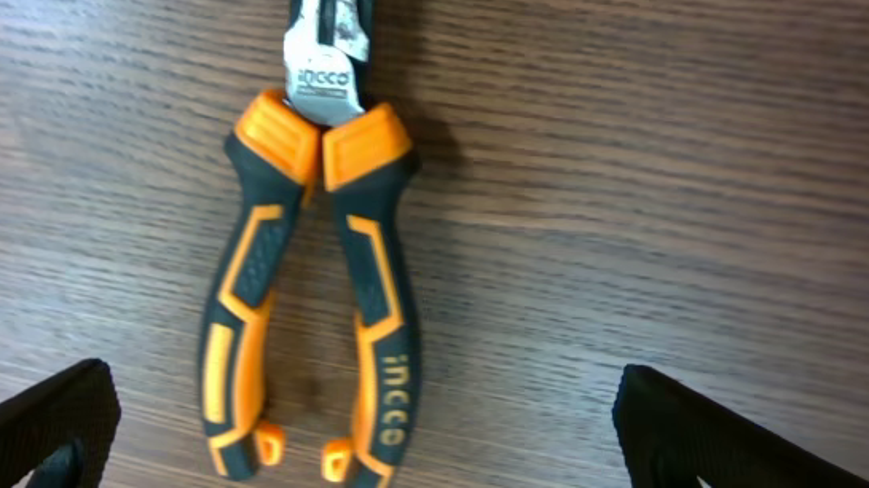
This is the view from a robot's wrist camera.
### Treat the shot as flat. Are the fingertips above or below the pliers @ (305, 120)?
below

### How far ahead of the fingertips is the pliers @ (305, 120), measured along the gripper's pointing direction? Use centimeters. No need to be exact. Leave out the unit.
3

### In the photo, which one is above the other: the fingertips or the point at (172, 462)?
the fingertips

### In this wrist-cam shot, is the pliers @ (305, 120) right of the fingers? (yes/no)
no

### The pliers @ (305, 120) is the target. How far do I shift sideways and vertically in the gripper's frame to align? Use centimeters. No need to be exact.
1 to the left, 4 up

